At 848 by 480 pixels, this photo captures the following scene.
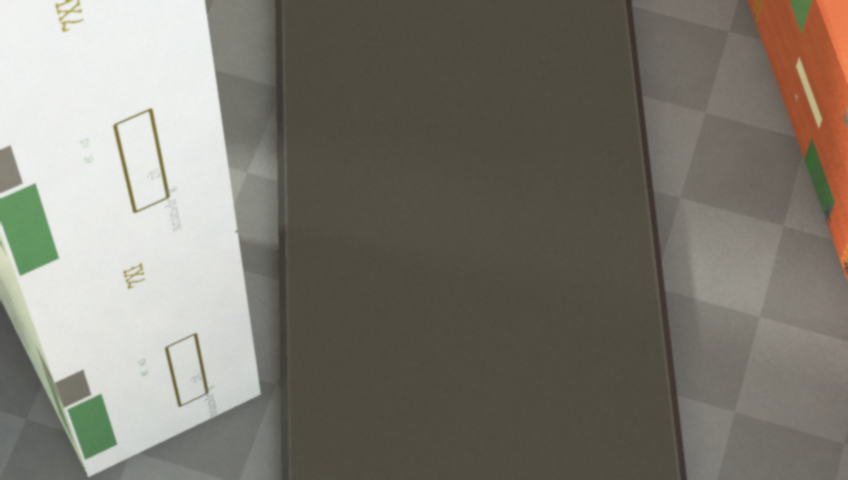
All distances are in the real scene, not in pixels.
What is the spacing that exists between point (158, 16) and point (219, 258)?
0.073 meters

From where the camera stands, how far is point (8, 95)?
271 millimetres

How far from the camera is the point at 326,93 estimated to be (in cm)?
41.7

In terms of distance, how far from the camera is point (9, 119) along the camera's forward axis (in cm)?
27.6

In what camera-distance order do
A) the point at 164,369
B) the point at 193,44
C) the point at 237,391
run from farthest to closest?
the point at 237,391, the point at 164,369, the point at 193,44

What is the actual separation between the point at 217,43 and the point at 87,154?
0.468 ft

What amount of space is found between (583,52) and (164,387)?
0.118 meters

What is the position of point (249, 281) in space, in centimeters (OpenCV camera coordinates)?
(-3.5, 0.8, 40.5)

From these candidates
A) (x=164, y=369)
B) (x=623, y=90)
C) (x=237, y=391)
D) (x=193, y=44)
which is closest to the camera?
(x=193, y=44)

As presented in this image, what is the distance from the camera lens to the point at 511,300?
39.4 centimetres

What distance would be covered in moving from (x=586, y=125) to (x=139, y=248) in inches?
4.86

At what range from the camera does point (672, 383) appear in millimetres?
387

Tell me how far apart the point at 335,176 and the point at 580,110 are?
0.053 m

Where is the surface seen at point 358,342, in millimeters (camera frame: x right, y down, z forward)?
(-13, 20, 389)

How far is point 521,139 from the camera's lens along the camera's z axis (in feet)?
1.351

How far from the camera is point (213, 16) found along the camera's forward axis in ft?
1.429

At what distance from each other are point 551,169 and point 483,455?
64mm

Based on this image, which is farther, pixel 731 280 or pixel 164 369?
pixel 731 280

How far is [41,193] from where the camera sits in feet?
0.968

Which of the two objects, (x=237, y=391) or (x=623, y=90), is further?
(x=623, y=90)

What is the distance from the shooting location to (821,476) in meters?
0.386

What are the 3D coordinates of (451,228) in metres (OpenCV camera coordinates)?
(0.006, -0.002, 0.402)

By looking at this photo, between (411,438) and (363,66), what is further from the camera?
(363,66)
